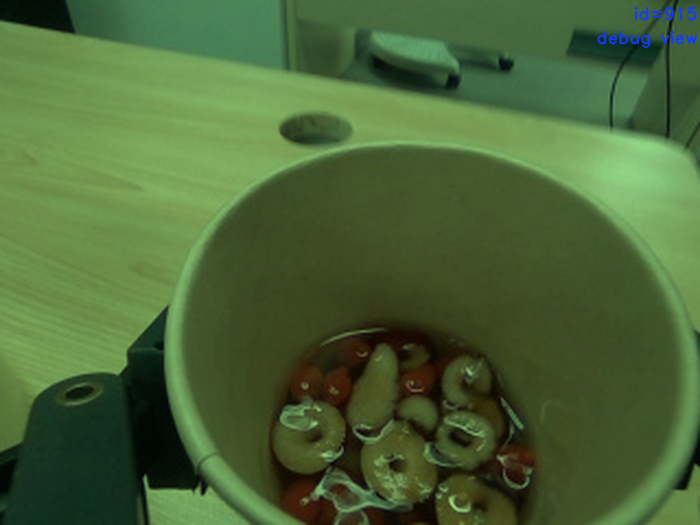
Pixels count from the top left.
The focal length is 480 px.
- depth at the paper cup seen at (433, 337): 137 mm
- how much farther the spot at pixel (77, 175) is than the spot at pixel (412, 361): 142 mm
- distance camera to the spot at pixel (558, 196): 88 mm
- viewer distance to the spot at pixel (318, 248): 105 mm
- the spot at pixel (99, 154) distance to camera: 289 mm
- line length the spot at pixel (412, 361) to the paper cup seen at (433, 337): 12 mm
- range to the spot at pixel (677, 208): 274 mm
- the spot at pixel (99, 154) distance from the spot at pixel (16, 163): 45 mm
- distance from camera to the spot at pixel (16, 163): 278 mm
